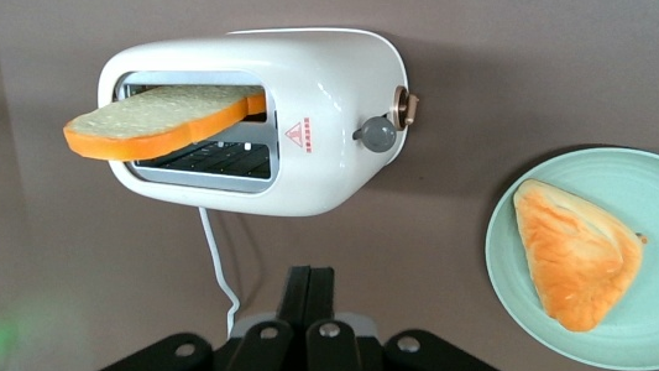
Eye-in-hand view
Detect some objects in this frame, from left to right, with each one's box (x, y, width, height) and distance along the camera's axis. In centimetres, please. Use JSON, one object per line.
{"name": "bread slice", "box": [64, 85, 202, 76], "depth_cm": 30.7}
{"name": "white toaster", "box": [98, 28, 319, 188], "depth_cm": 31.3}
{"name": "bread slice", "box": [514, 179, 129, 152], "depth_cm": 37.5}

